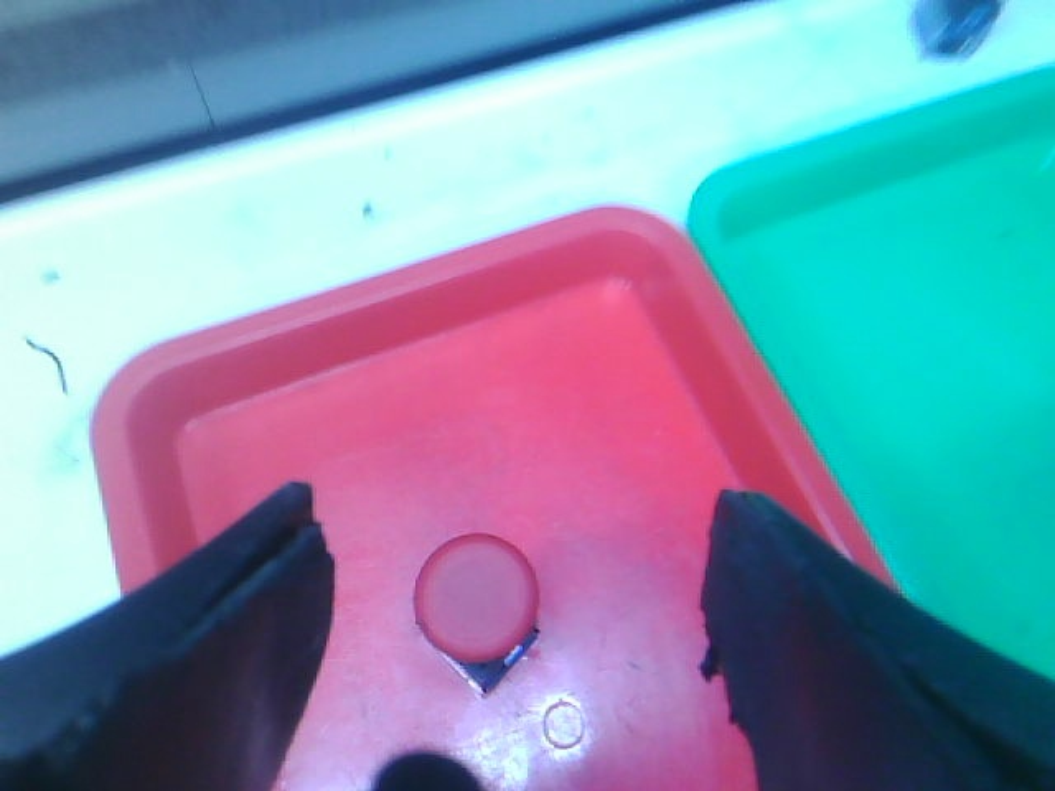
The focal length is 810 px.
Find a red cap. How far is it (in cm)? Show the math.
Location: (478, 585)
Opposite edges: (476, 534), (476, 661)
Size in the image = 661 - 534 = 127 px
True size ≈ 3.7 cm
Depth = focal length · true size / size in the image = 810 · 3.7 / 127 = 23.6 cm
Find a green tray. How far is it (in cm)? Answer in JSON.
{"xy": [881, 251], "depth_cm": 40.7}
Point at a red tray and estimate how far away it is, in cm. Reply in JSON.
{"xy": [554, 388], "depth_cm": 36.1}
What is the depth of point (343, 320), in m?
0.34
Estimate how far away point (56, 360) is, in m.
0.35
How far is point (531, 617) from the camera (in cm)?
24.3
